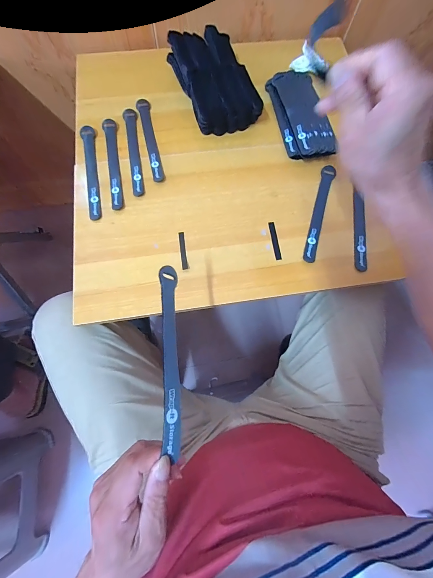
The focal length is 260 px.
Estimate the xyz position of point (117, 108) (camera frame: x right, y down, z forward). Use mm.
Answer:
(-196, -358, 510)

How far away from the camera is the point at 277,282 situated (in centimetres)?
41.5

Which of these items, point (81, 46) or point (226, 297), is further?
point (81, 46)

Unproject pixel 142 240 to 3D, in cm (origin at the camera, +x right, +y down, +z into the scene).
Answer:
(-12.3, -8.0, 43.1)

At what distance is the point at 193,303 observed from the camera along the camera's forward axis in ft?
1.30

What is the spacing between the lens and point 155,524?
21.9 cm

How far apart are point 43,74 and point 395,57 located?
2.376 feet

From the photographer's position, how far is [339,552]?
0.20m

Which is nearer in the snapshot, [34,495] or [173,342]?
[173,342]

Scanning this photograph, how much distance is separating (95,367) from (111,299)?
10.4cm

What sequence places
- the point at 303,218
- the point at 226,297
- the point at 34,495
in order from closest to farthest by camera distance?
the point at 226,297, the point at 303,218, the point at 34,495

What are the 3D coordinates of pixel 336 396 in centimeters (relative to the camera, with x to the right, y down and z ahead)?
(19.7, 17.5, 42.0)

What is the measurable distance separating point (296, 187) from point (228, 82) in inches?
8.57

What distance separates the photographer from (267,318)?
0.92m

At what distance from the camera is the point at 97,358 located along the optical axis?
38.9 centimetres

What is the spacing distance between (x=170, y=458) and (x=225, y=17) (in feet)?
2.63

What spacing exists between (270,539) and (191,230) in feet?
1.29

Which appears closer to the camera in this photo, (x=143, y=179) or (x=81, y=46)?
(x=143, y=179)

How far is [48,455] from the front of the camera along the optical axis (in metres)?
0.75

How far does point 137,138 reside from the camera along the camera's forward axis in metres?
0.49

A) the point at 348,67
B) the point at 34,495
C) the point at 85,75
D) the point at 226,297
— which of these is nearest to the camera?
the point at 348,67

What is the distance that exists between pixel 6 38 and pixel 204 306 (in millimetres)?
706

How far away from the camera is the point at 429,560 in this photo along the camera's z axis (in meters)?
0.18
